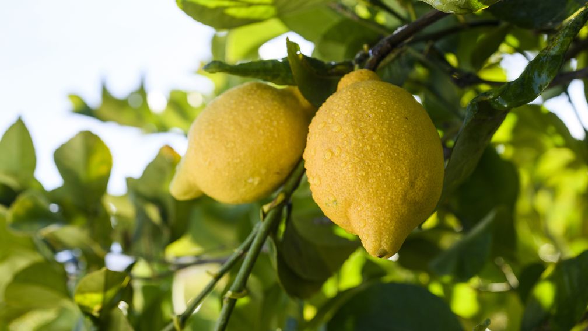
**Question:** Measured from the camera, is the thin twig at column 453, row 30 farther than the fruit stem at column 259, row 244? True or false?
**Answer:** True

**Question:** The dark green leaf at column 256, row 70 and the sunlit leaf at column 32, row 213: distance (metres)?
**Answer:** They're about 0.273 m apart.

**Question:** What's the distance from my viewpoint to the sunlit leaf at column 32, row 213 (metres)?
**Answer:** The camera is 0.631 m from the sunlit leaf at column 32, row 213.

**Question:** Of the lemon at column 374, row 161 and the spot at pixel column 94, row 226, which one is farther from the camera?
**Answer:** The more distant is the spot at pixel column 94, row 226.

**Question:** In this picture, how far from the camera is the spot at pixel column 428, row 196 (metres)?
**Answer:** Approximately 0.403 m.

**Question:** For the spot at pixel column 104, row 278 and the spot at pixel column 128, row 117, which is farther from the camera?
**Answer:** the spot at pixel column 128, row 117

**Question:** Q: distance between the fruit stem at column 259, row 244 and the lemon at column 374, row 161 (metres)?
**Answer:** It comes to 0.097 m.

